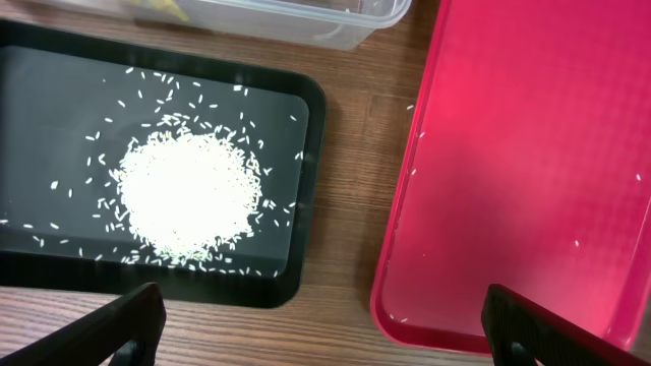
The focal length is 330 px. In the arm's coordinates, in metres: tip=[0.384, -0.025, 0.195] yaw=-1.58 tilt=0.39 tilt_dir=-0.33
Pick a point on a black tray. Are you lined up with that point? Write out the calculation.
Black tray: pixel (48, 118)
Spot straight below the gripper: (295, 201)
Error right in the image ≈ -0.198 m
Error up in the image ≈ 0.068 m
Image right, in the arm's axes = (cos(yaw), sin(yaw)) = (cos(-1.58), sin(-1.58)) = (-0.009, -1.000)
Image up, in the arm's axes = (-sin(yaw), cos(yaw)) = (1.000, -0.009)
Move = error right × image right + error up × image up = -0.198 × (-0.009, -1.000) + 0.068 × (1.000, -0.009) = (0.070, 0.197) m
Goal = tip + move = (0.384, -0.025) + (0.070, 0.197) = (0.454, 0.172) m
Distance to move = √(0.070² + 0.197²) = 0.209 m
Lined up (within 0.02 m)? 0.209 ≥ 0.02, so no
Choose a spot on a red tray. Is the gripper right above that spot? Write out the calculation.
Red tray: pixel (521, 208)
Spot straight below the gripper: (295, 201)
Error right in the image ≈ 0.225 m
Error up in the image ≈ -0.010 m
Image right, in the arm's axes = (cos(yaw), sin(yaw)) = (cos(-1.58), sin(-1.58)) = (-0.009, -1.000)
Image up, in the arm's axes = (-sin(yaw), cos(yaw)) = (1.000, -0.009)
Move = error right × image right + error up × image up = 0.225 × (-0.009, -1.000) + (-0.010) × (1.000, -0.009) = (-0.012, -0.225) m
Goal = tip + move = (0.384, -0.025) + (-0.012, -0.225) = (0.372, -0.250) m
Distance to move = √((-0.012)² + (-0.225)²) = 0.225 m
Lined up (within 0.02 m)? 0.225 ≥ 0.02, so no
